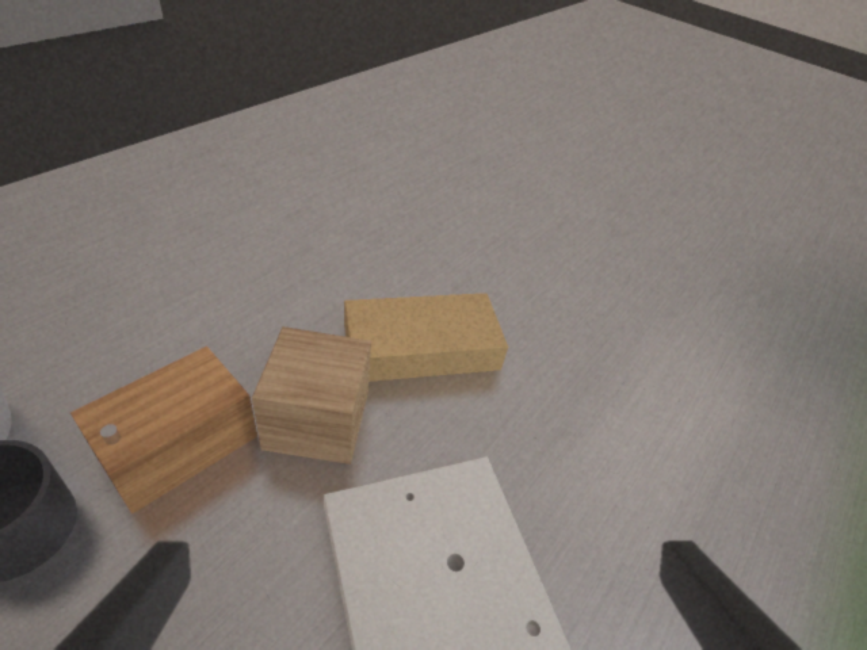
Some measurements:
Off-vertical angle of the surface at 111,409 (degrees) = 90
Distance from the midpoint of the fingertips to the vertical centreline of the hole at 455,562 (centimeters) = 7.8
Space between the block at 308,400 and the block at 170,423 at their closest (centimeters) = 0.6
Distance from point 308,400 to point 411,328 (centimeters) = 11.1
